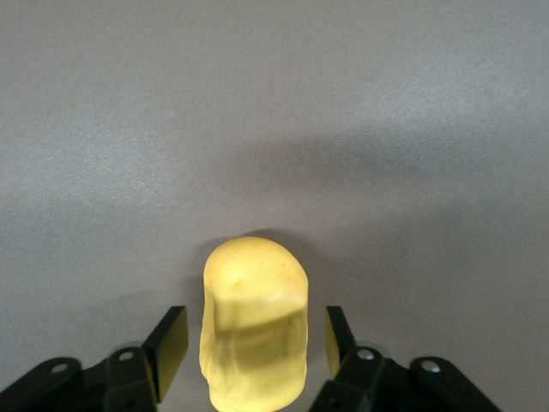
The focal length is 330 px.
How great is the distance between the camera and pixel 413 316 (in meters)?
0.199

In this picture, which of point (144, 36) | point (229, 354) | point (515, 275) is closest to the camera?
point (229, 354)

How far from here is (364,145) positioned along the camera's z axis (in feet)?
0.610

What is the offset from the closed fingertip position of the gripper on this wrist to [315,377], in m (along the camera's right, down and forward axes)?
(0.033, 0.039, 0.036)

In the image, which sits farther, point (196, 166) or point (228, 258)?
point (196, 166)

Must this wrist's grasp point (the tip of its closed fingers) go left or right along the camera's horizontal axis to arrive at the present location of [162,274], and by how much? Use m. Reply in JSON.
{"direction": "left", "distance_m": 0.055}

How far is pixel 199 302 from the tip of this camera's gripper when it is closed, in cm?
4.5

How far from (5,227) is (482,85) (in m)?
0.276

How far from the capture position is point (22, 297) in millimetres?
185

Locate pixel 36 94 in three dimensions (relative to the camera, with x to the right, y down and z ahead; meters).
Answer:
(-0.126, -0.060, 0.173)

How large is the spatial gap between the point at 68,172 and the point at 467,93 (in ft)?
0.739

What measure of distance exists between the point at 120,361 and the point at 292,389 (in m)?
0.086

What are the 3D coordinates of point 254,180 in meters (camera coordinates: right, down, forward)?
(-0.013, -0.016, 0.185)

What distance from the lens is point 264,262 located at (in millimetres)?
163

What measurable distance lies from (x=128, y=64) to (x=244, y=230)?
107 mm

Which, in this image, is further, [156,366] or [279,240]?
[279,240]

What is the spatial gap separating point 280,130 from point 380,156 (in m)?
0.058

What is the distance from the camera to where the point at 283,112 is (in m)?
0.181

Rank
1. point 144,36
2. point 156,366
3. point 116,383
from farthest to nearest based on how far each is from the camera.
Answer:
point 144,36 → point 156,366 → point 116,383

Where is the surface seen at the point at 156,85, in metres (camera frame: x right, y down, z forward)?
(-0.064, -0.066, 0.176)

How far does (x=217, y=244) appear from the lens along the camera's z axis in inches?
7.40

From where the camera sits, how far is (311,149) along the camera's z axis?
185mm

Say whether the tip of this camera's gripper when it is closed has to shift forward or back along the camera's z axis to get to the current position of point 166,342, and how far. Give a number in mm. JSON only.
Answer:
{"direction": "back", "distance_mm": 35}

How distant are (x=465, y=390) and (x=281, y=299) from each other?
0.271 ft

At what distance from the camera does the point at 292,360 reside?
159 millimetres

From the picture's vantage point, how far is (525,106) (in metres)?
0.188
